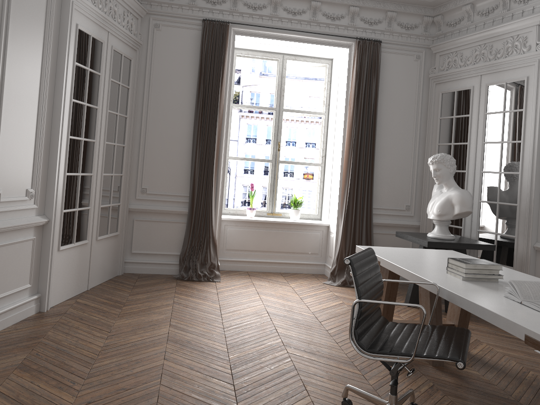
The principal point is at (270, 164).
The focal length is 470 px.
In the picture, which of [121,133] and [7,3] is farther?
[121,133]

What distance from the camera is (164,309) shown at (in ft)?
13.9

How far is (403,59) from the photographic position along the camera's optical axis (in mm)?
6173

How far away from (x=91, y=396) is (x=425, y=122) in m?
5.10

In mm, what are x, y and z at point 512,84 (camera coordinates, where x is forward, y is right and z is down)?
(5031, 2621, -864)

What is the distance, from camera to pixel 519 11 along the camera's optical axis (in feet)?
16.6

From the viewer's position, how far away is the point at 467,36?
5561 millimetres

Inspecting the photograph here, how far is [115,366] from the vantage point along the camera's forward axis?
300 cm

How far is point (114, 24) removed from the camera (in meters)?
4.81

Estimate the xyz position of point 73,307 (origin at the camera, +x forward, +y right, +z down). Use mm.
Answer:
(4135, -1747, 1264)

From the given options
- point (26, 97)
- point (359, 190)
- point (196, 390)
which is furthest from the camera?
point (359, 190)

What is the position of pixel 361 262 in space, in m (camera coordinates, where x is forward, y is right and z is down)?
(2.43, 0.48, 0.51)

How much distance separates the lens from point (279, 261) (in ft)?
20.4

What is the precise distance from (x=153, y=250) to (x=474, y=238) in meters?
3.77

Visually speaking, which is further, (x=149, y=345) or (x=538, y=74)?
(x=538, y=74)

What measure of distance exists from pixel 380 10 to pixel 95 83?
3681mm

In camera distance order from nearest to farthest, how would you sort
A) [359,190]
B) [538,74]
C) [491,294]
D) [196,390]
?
[491,294] < [196,390] < [538,74] < [359,190]

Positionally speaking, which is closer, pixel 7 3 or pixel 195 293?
pixel 7 3

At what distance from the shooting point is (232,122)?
934 cm

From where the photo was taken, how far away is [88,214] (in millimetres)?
4619

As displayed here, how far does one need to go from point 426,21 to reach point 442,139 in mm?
1591

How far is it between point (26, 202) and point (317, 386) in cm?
261

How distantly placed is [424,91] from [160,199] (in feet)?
12.2
